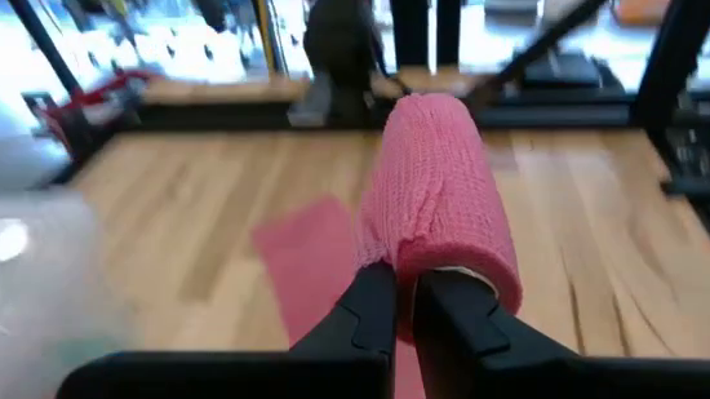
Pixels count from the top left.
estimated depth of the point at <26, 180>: 214 centimetres
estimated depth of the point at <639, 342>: 31 centimetres
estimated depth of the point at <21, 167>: 224 centimetres
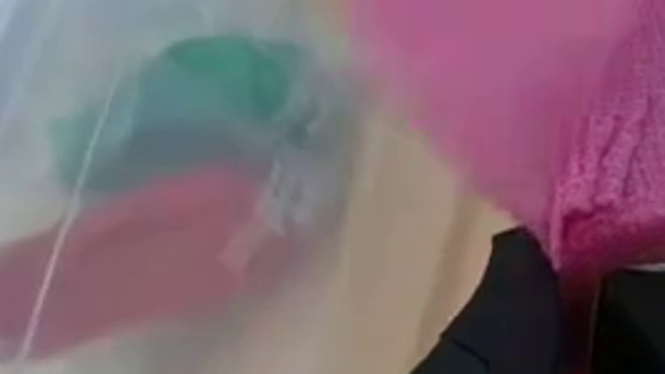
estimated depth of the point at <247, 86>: 31 centimetres
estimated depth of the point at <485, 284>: 9 centimetres
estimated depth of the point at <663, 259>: 9 centimetres
